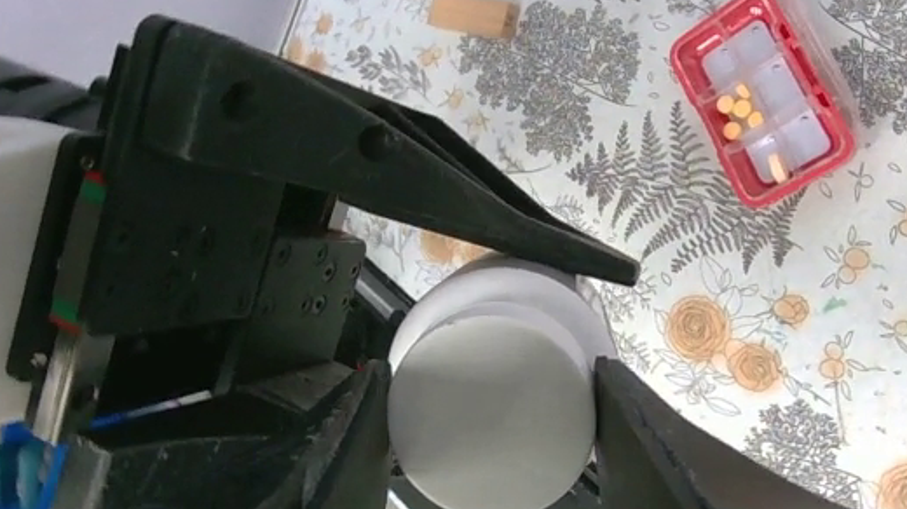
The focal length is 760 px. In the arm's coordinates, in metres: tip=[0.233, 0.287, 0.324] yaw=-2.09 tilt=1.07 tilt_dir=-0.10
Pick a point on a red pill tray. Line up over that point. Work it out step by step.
Red pill tray: at (763, 100)
Spot straight below the gripper: (860, 338)
Gap right in the picture ≈ -0.044 m
Gap up in the picture ≈ 0.136 m
Picture right, in the arm's axes = (cos(yaw), sin(yaw)) = (cos(-2.09), sin(-2.09)) = (-0.496, -0.868)
Picture up, in the arm's axes = (-sin(yaw), cos(yaw)) = (0.868, -0.496)
Move = gap right × picture right + gap up × picture up = -0.044 × (-0.496, -0.868) + 0.136 × (0.868, -0.496) = (0.140, -0.029) m
Target = tip + move = (0.233, 0.287) + (0.140, -0.029) = (0.373, 0.258) m
Length of the move = √(0.140² + (-0.029)²) = 0.143 m
Lined up to begin with (within 0.02 m)? 0.143 ≥ 0.02, so no
